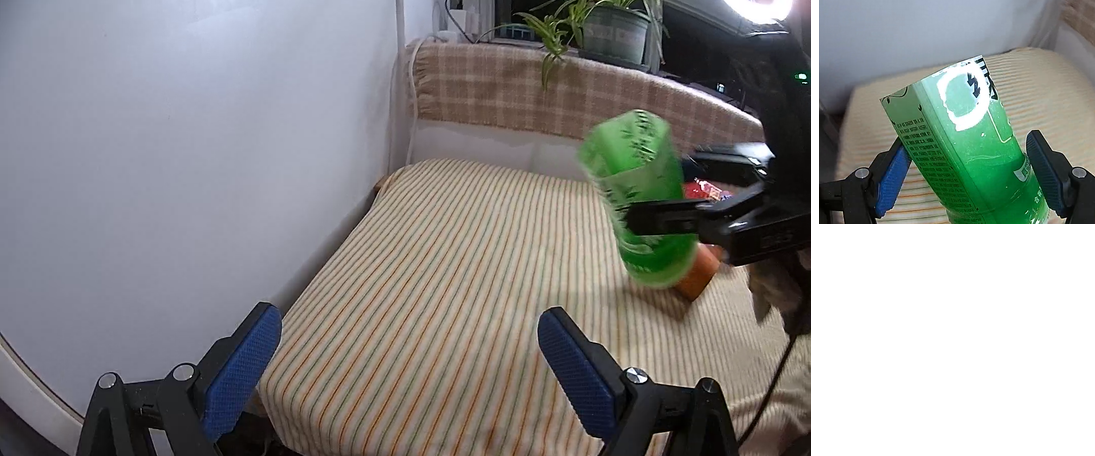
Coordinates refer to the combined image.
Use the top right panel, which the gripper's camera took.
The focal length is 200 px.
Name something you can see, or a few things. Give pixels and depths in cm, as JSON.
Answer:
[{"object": "green cup", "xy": [972, 157], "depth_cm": 9.0}]

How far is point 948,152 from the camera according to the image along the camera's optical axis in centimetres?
8.7

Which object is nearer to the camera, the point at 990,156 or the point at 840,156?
the point at 990,156

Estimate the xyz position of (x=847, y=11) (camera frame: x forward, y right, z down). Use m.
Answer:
(0.298, -0.210, -0.177)

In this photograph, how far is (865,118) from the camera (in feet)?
0.974

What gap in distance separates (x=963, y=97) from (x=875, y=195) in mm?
57

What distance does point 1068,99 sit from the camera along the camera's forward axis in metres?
0.317

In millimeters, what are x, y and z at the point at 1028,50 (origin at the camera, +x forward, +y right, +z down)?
(428, 167, -141)

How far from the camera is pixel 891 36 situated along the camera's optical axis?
36.2 cm

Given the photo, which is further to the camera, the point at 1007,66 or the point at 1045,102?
the point at 1007,66

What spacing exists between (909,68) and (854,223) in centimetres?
40.5

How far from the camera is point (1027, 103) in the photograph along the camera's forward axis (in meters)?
0.315

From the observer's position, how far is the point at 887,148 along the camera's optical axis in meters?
0.263

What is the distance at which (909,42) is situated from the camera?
382 mm

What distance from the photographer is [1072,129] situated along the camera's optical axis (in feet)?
0.902

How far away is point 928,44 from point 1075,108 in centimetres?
31.2

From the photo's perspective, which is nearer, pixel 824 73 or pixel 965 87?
pixel 965 87

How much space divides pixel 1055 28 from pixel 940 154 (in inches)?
17.82
